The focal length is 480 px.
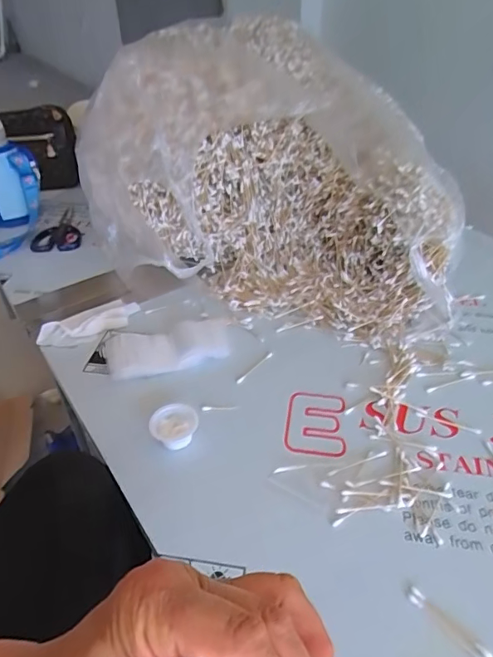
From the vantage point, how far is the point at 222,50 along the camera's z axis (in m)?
0.739

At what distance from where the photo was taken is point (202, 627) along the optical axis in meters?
0.171

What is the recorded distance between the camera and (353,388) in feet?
2.005

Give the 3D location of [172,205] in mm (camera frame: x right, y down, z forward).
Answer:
(-115, -190, 746)

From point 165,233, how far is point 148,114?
7.11 inches

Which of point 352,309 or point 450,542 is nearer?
point 450,542

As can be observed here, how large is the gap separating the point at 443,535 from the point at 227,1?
81.63 inches

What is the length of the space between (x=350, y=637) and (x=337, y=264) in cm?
52.4

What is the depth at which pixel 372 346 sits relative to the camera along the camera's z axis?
667 millimetres

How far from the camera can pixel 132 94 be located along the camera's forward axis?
73.1cm

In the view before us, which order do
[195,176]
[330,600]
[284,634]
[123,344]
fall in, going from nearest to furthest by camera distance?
[284,634]
[330,600]
[123,344]
[195,176]

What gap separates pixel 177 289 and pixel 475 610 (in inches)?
22.21

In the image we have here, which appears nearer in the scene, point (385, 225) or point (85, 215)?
point (385, 225)

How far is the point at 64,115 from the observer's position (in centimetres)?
104.4

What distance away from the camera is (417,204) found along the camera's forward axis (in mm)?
646

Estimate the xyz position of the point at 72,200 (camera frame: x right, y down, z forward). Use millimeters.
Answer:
(-403, -297, 1119)

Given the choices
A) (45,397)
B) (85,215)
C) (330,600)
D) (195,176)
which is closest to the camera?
(330,600)

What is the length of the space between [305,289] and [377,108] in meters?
0.362

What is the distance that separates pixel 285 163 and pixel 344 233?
0.497 ft

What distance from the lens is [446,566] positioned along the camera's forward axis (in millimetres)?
446

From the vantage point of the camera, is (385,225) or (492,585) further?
(385,225)

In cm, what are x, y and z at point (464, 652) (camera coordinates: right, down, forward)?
(17.6, 26.2, 39.1)

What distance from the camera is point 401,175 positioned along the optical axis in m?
0.666
